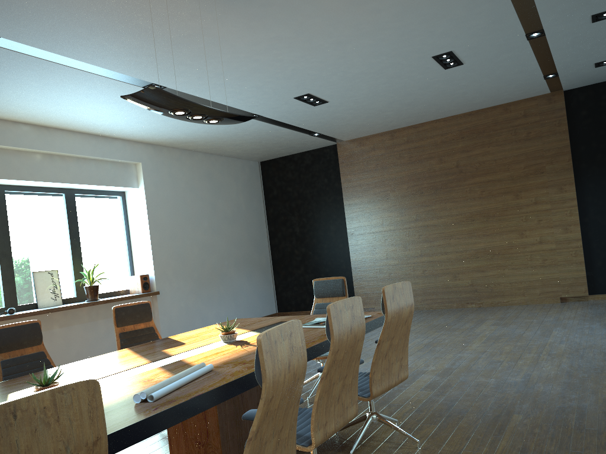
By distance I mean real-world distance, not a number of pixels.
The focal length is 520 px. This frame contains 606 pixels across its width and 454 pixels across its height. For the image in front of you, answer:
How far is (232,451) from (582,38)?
258 inches

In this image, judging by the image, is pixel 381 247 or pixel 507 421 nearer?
pixel 507 421

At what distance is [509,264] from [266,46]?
248 inches

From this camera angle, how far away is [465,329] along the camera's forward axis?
7801 mm

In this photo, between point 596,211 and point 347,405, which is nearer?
point 347,405

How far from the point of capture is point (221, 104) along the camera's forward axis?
769 cm

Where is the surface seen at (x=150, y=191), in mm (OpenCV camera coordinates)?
(-2737, -1063, 9379)

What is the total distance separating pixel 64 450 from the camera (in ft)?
4.40

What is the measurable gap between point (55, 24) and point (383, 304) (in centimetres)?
387

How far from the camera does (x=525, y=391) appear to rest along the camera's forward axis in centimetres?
449

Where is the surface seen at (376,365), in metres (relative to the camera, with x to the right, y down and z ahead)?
(0.48, 0.75, 3.44)

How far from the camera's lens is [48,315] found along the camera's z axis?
7.59m

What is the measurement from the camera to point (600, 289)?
909 centimetres

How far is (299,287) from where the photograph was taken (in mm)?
12112

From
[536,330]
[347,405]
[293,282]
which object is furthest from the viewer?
[293,282]

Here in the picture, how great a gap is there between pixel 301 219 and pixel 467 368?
276 inches

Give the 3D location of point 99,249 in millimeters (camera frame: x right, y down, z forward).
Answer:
(-3474, -35, 8934)

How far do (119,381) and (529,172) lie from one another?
8.54 m

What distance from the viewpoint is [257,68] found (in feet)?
20.9

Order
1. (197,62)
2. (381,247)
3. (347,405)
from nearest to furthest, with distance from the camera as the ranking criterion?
(347,405), (197,62), (381,247)

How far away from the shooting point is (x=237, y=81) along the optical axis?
675 cm

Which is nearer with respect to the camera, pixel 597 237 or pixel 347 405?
pixel 347 405

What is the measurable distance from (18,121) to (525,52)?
6991mm
